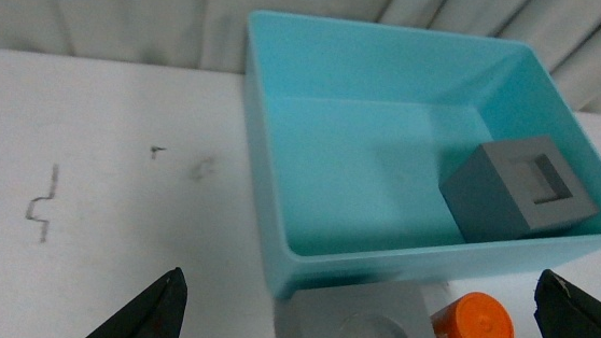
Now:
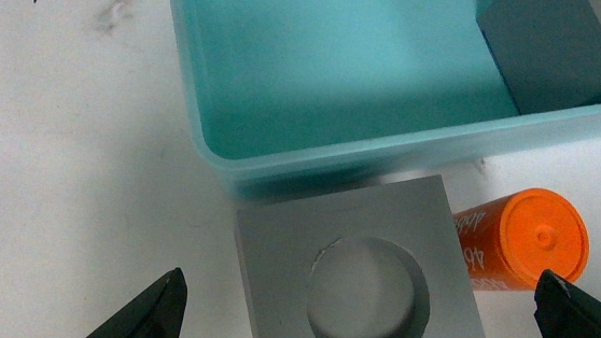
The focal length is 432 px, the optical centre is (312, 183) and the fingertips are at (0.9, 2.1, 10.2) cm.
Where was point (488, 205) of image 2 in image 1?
[449, 305]
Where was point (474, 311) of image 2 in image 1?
out of view
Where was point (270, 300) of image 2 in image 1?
out of view
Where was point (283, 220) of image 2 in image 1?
[323, 298]
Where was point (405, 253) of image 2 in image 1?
[397, 327]
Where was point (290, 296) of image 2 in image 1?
out of view
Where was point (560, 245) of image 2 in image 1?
[495, 329]
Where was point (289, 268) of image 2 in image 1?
[326, 329]
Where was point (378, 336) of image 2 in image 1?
out of view
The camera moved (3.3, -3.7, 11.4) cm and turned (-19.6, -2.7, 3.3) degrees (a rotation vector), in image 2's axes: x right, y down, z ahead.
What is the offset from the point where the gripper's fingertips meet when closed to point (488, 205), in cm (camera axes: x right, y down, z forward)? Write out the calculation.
In image 1: (449, 305)
Lens distortion: small
With the camera's turn undone = (449, 305) rotated by (19.6, 2.7, -3.3) degrees = (469, 146)
Shift in y = 146 - 205 = -59 px
Pixels from centre = 146 - 183 = -37 px
Depth = (focal length * move down - pixels from centre * move ahead) / shift = (432 * (-3.7) - (-37) * 11.4) / (-59) = (-1598.4 - (-421.8)) / (-59) = -1176.6 / (-59) = 19.9 cm
Right of the camera = (x - centre x) * depth / focal length = (488 - 312) * 19.9 / 432 = 8.1 cm
Down from the camera = (y - centre y) * depth / focal length = (205 - 183) * 19.9 / 432 = 1.0 cm
Offset = (right, down, depth) - fingertips = (8.1, 1.0, 19.9) - (0.9, 2.1, 10.2) = (7.2, -1.1, 9.7) cm
Between the fingers? no
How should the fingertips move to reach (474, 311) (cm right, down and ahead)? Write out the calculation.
In image 1: out of view, so can't triangulate
Estimated depth ~ 17.0 cm
Right of the camera = (x - centre x) * depth / focal length = (474 - 312) * 17.0 / 432 = 6.4 cm
Down from the camera = (y - centre y) * depth / focal length = (311 - 183) * 17.0 / 432 = 5.0 cm
Offset = (right, down, depth) - fingertips = (6.4, 5.0, 17.0) - (0.9, 2.1, 10.2) = (5.5, 2.9, 6.8) cm
Between the fingers? no
